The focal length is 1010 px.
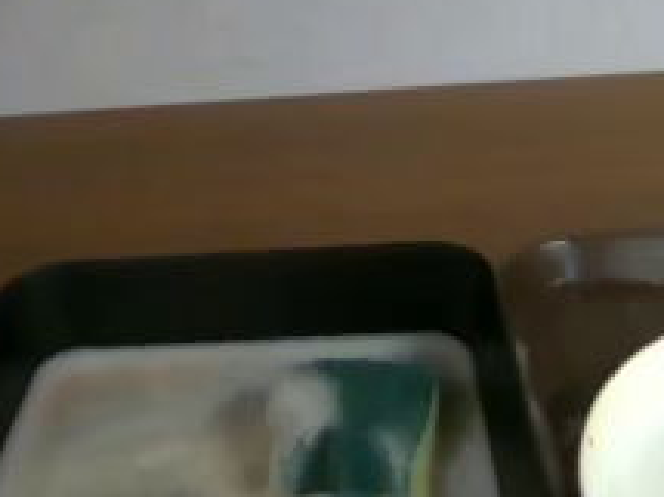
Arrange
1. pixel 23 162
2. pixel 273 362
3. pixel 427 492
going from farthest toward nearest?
pixel 23 162 > pixel 273 362 > pixel 427 492

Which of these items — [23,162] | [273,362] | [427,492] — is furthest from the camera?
[23,162]

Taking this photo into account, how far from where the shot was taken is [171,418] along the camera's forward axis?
1.222ft

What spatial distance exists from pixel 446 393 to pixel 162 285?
0.121 meters

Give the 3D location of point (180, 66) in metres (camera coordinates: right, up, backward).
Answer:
(-0.093, 0.113, -0.621)

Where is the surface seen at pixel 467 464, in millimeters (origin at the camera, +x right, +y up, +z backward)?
(46, -73, -339)

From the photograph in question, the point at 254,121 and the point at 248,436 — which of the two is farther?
the point at 254,121

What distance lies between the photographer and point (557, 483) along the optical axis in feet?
1.070

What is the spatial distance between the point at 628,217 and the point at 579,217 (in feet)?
0.077

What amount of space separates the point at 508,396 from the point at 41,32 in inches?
15.55

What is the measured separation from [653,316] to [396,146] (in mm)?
202

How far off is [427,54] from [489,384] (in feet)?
1.010

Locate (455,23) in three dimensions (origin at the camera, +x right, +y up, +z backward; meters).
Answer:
(0.076, 0.139, -0.610)

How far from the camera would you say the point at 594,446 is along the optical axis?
31.8 cm

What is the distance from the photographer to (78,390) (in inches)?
15.31

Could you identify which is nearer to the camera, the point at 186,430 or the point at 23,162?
the point at 186,430

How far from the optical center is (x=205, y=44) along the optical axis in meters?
0.614

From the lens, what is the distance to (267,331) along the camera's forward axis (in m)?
0.408

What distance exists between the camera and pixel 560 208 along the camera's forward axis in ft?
1.603

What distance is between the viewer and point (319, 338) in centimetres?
40.5

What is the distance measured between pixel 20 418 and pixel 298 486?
0.411 feet

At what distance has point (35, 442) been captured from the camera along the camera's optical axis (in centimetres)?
36.6
